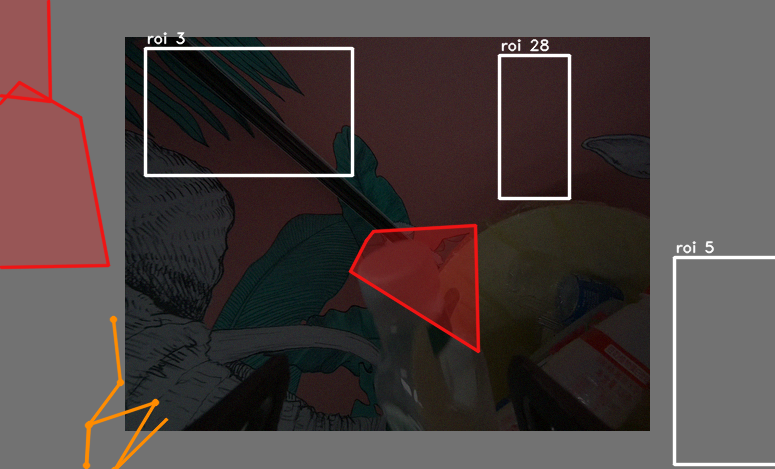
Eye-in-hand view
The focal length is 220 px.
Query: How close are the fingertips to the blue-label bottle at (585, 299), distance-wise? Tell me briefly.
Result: Something like 10.9 in.
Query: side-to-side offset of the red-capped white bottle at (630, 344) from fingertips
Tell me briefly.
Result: Best guess: 7.1 in to the right.
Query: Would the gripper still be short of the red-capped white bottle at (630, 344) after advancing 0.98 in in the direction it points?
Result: Yes.
